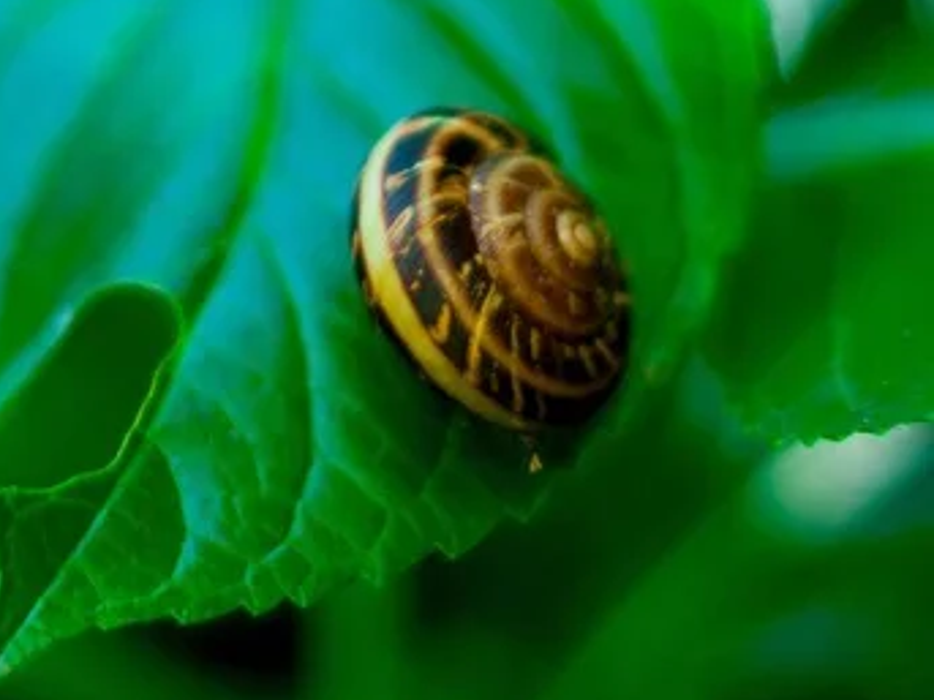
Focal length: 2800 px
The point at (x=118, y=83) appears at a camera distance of 18.2 cm.
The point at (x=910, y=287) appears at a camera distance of 16.7 cm.
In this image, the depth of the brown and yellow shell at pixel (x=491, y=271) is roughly 18.3 cm.
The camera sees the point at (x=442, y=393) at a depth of 16.9 cm.
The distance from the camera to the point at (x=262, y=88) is 17.6 cm.
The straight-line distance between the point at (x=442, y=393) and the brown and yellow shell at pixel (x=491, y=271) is 1.6 cm.
